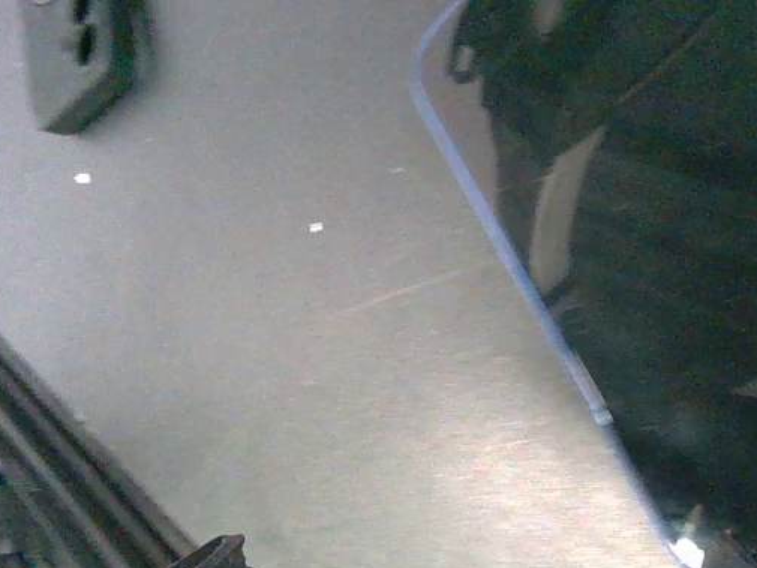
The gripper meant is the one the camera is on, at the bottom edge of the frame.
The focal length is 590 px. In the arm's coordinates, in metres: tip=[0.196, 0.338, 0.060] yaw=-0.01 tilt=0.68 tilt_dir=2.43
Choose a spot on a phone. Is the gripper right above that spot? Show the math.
Phone: at (709, 285)
Spot straight below the gripper: (595, 495)
Gap right in the image ≈ 0.026 m
Gap up in the image ≈ 0.047 m
Image right, in the arm's axes = (cos(yaw), sin(yaw)) = (cos(-0.01), sin(-0.01)) = (1.000, -0.010)
Image up, in the arm's axes = (-sin(yaw), cos(yaw)) = (0.010, 1.000)
Move = gap right * image right + gap up * image up = 0.026 * (1.000, -0.010) + 0.047 * (0.010, 1.000) = (0.026, 0.047) m
Target = tip + move = (0.196, 0.338) + (0.026, 0.047) = (0.222, 0.385) m
Distance to move = sqrt(0.026^2 + 0.047^2) = 0.054 m
Lined up (within 0.02 m)? 0.054 >= 0.02, so no
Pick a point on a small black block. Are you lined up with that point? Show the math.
Small black block: at (77, 60)
Spot straight below the gripper: (595, 495)
Gap right in the image ≈ -0.216 m
Gap up in the image ≈ 0.154 m
Image right, in the arm's axes = (cos(yaw), sin(yaw)) = (cos(-0.01), sin(-0.01)) = (1.000, -0.010)
Image up, in the arm's axes = (-sin(yaw), cos(yaw)) = (0.010, 1.000)
Move = gap right * image right + gap up * image up = -0.216 * (1.000, -0.010) + 0.154 * (0.010, 1.000) = (-0.214, 0.156) m
Target = tip + move = (0.196, 0.338) + (-0.214, 0.156) = (-0.018, 0.494) m
Distance to move = sqrt((-0.214)^2 + 0.156^2) = 0.265 m
Lined up (within 0.02 m)? 0.265 >= 0.02, so no
